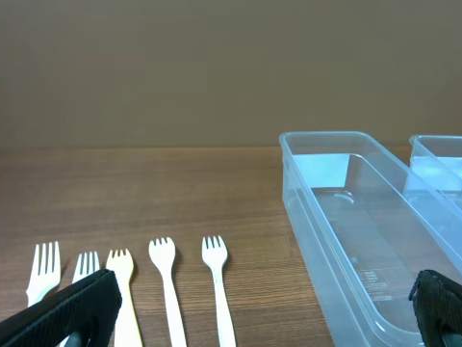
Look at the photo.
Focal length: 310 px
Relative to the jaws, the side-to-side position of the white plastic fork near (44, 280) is 22.7 cm left.
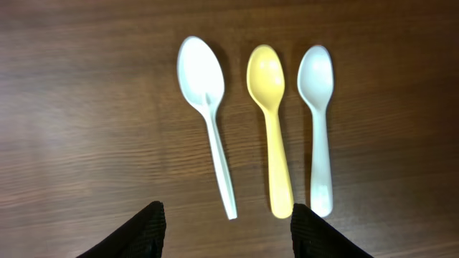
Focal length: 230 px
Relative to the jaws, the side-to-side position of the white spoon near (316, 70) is 7.9 cm right.
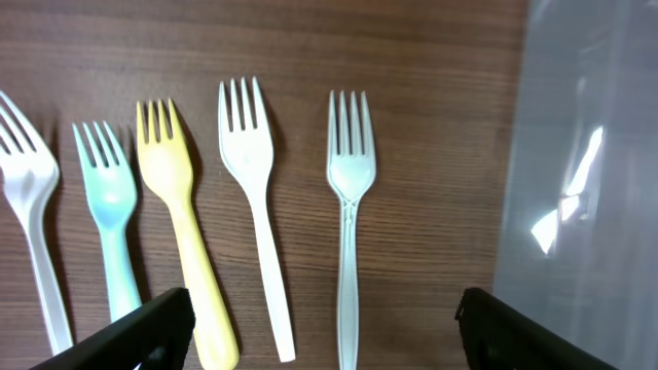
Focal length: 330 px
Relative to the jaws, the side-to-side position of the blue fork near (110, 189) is 11.7 cm left.
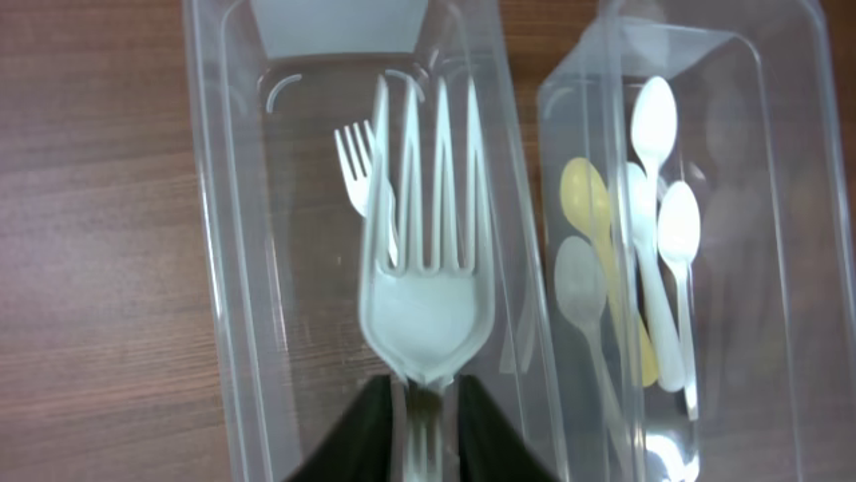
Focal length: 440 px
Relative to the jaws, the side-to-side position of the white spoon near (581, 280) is 10.4 cm right.
